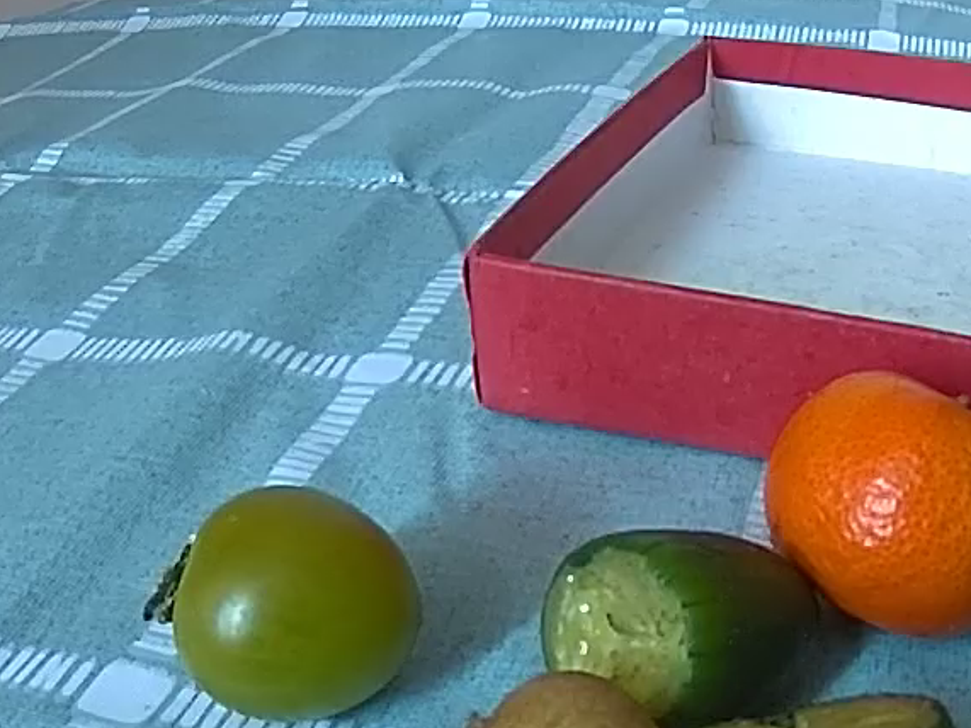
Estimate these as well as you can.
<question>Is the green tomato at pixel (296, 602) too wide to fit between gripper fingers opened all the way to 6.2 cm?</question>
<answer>no</answer>
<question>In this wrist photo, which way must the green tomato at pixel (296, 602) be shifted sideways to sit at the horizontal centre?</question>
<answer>right</answer>
